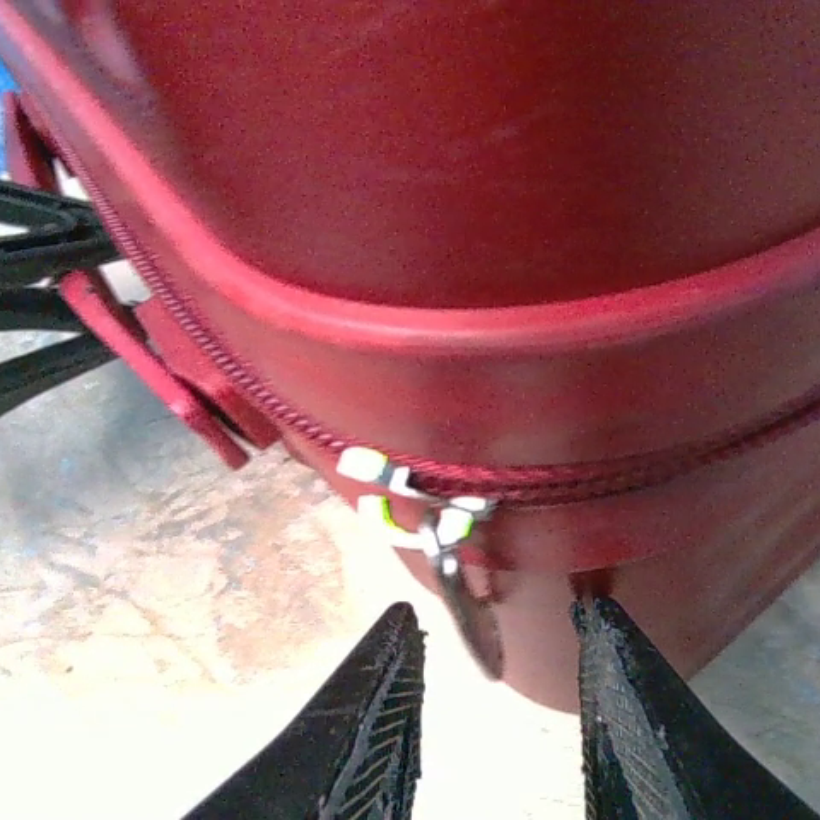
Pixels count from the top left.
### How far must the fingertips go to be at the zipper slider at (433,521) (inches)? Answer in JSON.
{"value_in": 0.9}

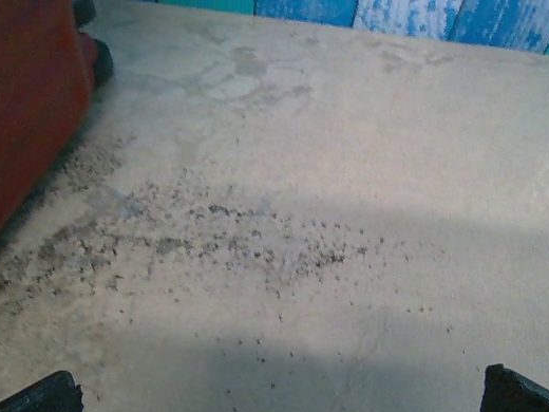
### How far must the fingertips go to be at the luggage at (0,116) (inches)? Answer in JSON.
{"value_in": 6.6}

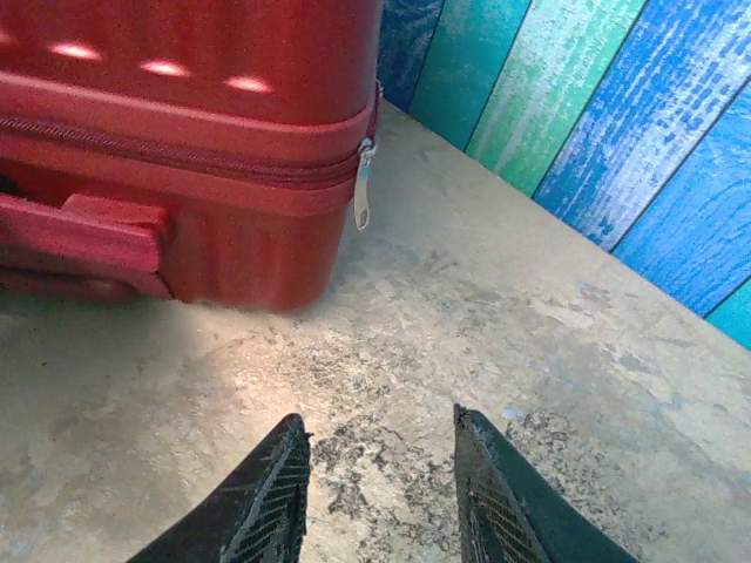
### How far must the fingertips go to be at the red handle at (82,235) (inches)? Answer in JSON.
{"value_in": 7.0}

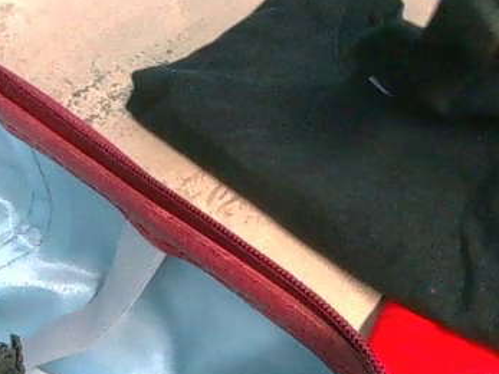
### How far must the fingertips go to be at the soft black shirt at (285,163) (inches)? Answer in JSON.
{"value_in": 9.3}

